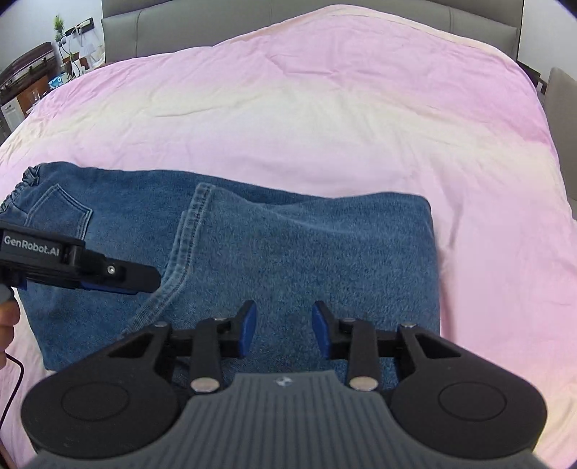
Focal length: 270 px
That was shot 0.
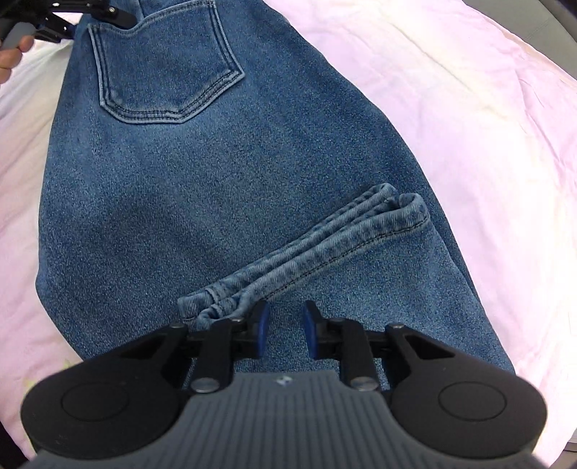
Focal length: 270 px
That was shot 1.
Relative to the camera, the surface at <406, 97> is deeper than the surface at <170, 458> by 17.8 centimeters.
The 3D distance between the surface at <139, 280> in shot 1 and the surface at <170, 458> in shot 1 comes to 12.3 centimeters.
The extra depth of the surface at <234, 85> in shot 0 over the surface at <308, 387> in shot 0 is 45.0 centimeters.
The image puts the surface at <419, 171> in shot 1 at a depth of 19.3 centimeters.
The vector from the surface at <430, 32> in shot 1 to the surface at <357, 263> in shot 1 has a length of 37.2 centimeters.
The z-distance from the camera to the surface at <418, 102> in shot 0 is 44.1 centimeters.
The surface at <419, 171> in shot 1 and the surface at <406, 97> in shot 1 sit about 8.2 centimeters from each other.
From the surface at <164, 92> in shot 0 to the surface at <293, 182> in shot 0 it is 46.2 centimeters.
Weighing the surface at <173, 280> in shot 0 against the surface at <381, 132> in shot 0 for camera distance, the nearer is the surface at <173, 280> in shot 0.
